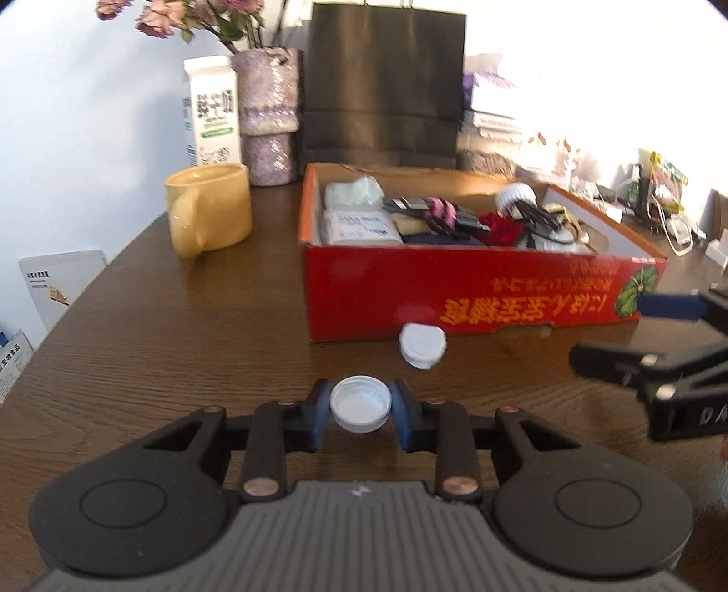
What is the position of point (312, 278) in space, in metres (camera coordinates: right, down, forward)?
(-0.028, -0.015, 0.190)

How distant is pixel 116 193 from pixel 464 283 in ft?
2.58

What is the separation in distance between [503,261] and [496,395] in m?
0.08

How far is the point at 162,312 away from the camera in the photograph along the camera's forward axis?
0.24 m

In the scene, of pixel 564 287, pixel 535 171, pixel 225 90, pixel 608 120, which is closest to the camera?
pixel 564 287

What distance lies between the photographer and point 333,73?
44.3cm

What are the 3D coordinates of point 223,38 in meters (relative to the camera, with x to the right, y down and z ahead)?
(-0.214, -0.410, 0.373)

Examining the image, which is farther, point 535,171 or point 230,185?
point 535,171

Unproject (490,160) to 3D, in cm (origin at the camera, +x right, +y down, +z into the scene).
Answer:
(22.1, -24.5, 51.8)

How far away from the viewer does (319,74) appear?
0.44 metres

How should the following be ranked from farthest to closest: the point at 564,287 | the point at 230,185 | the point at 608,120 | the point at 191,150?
the point at 608,120 > the point at 191,150 > the point at 230,185 > the point at 564,287

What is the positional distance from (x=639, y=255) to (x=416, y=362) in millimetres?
264

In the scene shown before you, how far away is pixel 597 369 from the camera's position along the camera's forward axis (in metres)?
0.14

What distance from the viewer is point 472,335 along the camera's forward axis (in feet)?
0.77

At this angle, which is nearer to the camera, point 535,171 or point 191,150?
point 191,150

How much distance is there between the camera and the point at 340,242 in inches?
10.25

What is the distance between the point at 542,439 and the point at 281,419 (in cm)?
7.3

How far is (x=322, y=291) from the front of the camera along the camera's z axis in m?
0.20

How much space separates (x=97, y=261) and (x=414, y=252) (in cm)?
88.5

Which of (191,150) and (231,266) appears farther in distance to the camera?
(191,150)

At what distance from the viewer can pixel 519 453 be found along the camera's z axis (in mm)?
68

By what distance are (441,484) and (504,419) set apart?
3.6 centimetres

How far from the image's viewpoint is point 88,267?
0.69 meters
